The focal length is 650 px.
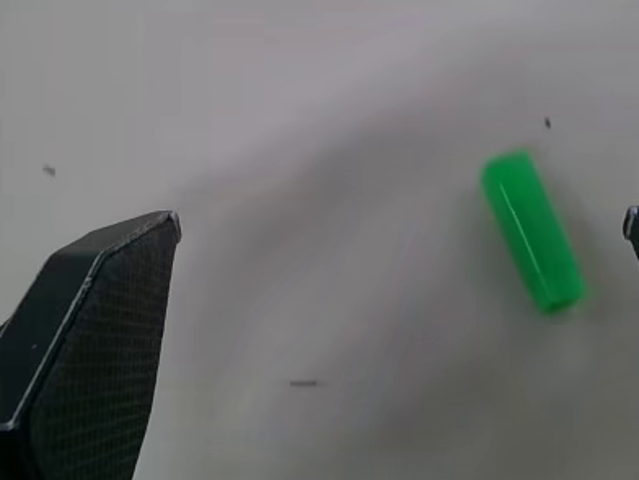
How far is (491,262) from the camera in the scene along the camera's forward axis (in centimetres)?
14.0

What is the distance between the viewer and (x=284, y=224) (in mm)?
146

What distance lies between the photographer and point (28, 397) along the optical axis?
0.194 feet

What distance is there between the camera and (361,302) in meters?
0.138

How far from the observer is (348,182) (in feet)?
0.494

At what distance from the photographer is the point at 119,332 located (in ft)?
0.253

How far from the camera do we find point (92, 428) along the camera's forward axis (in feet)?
0.225

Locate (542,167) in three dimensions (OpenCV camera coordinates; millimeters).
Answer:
(50, -17, 146)

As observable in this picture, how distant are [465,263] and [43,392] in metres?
0.099

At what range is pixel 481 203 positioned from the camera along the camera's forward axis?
0.146 meters

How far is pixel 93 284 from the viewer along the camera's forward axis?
2.82 inches

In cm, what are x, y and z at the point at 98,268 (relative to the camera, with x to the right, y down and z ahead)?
(-2.5, 0.3, 7.4)

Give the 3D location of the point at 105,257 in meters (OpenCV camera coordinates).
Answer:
(-0.025, 0.002, 0.076)
